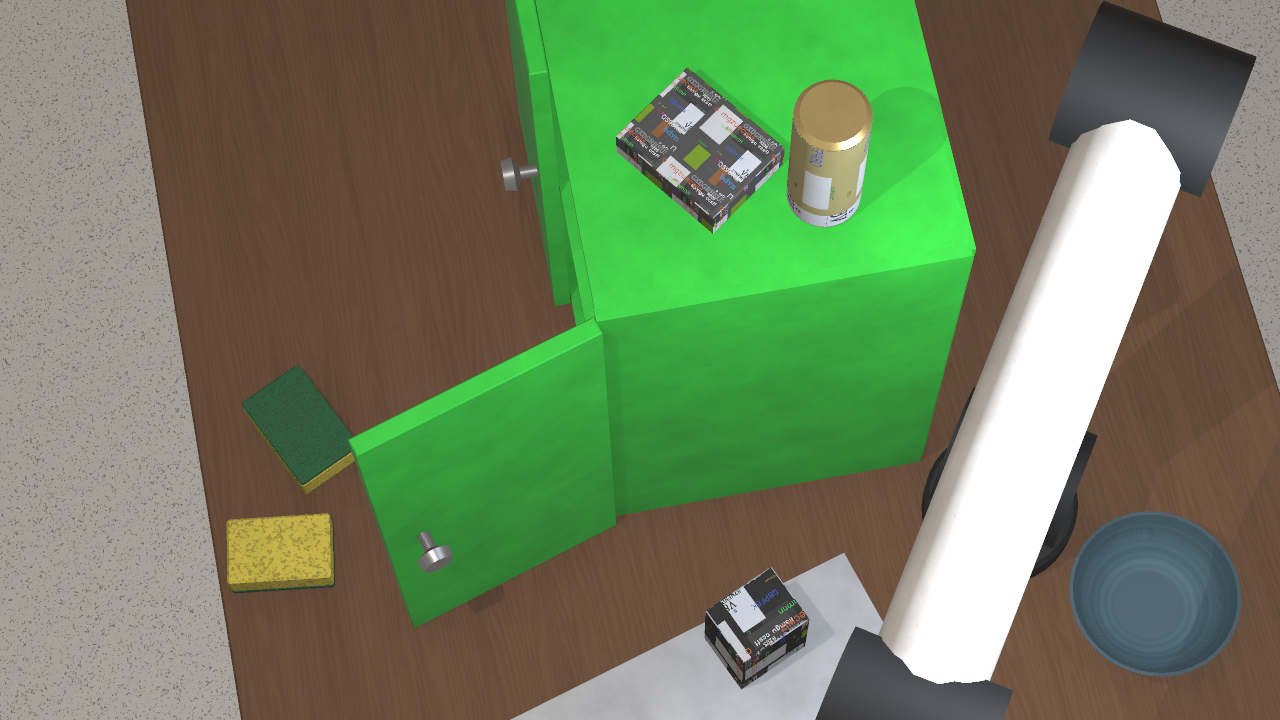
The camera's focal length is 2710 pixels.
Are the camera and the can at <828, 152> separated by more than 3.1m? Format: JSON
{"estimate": false}

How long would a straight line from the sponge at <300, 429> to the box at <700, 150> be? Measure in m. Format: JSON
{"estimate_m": 0.56}

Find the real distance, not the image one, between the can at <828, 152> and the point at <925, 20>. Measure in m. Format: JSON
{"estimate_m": 0.72}

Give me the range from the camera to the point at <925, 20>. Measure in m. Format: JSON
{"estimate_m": 2.49}

